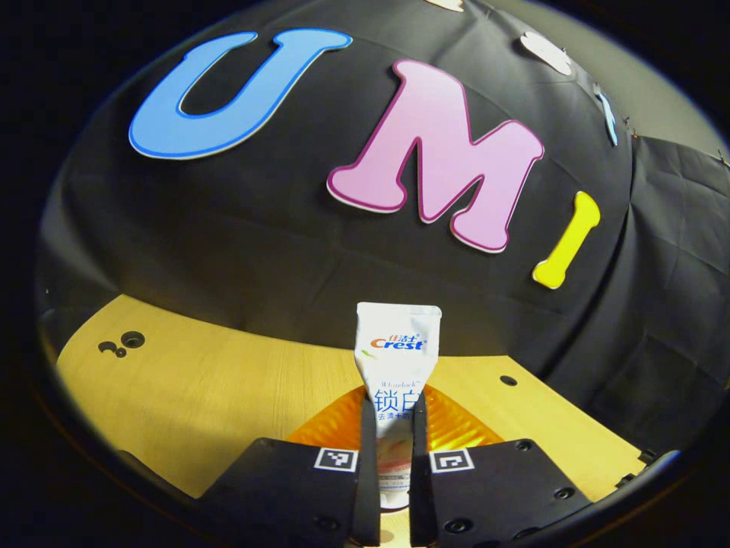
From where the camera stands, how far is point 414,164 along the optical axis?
0.328 meters

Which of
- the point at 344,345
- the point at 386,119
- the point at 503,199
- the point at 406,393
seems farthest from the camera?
the point at 344,345

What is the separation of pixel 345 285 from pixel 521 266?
37.7 centimetres

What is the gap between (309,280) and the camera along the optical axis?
40.0 centimetres

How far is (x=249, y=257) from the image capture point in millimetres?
362

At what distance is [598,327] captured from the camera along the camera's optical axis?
0.540 m

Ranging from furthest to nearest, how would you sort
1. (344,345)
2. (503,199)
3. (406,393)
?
(344,345) > (503,199) > (406,393)

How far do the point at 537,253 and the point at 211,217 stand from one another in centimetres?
63.9

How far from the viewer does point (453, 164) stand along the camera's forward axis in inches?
13.01

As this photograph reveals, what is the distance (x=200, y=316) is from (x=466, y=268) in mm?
539

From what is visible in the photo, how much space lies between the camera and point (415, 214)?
1.207 ft

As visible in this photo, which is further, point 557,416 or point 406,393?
point 557,416

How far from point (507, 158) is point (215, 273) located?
21.98 inches

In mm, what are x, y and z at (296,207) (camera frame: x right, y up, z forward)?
(-103, 110, 336)

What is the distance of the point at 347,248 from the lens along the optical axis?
0.381 meters

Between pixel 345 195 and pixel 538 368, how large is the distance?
3.077ft

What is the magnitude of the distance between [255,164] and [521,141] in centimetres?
45.3

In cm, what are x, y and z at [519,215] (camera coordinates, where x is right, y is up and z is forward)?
(29.8, 13.5, 39.3)

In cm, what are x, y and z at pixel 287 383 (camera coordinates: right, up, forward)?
(-13.4, -20.1, 35.1)

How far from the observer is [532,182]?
14.31 inches

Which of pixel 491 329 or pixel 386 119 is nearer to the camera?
pixel 386 119

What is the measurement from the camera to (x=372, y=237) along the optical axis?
37.8cm
